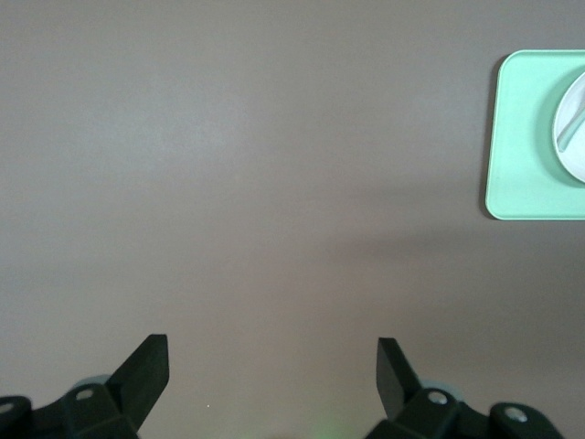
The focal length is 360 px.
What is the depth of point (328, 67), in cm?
55.3
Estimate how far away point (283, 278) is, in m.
0.615
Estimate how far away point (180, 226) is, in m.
0.598
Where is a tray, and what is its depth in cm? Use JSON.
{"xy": [531, 187], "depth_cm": 58.6}
